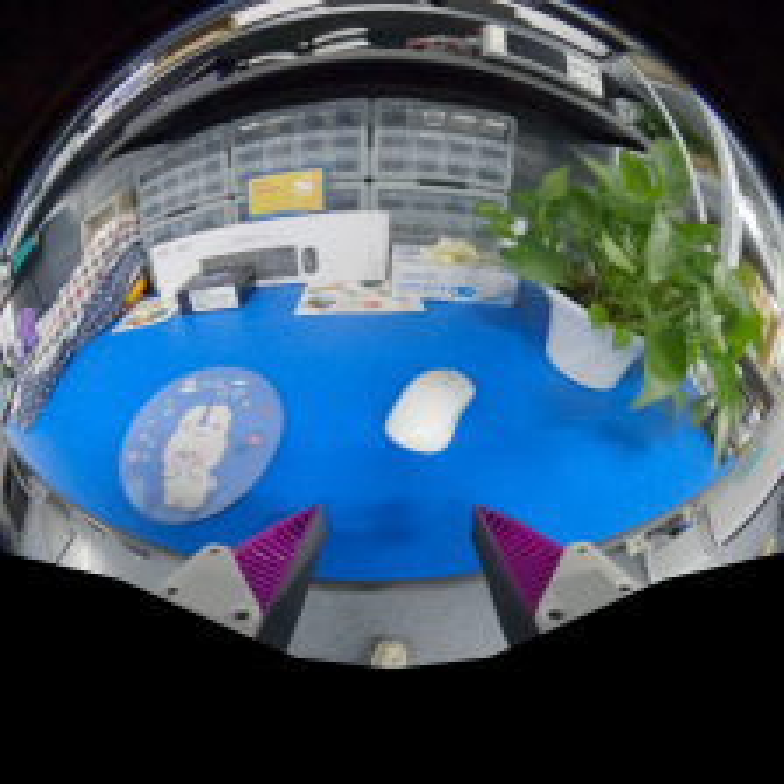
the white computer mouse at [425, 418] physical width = 6 cm
